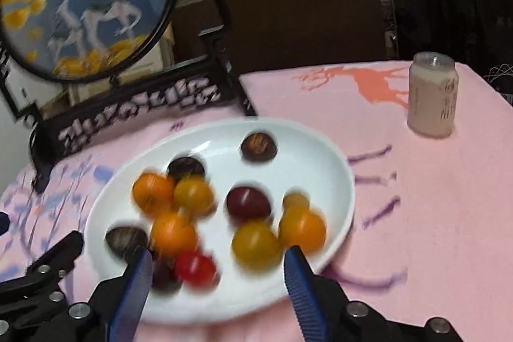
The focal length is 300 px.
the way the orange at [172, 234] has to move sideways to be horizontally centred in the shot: right.
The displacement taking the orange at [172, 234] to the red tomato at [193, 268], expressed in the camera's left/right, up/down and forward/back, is 19 mm right, 22 mm down and 21 mm back.
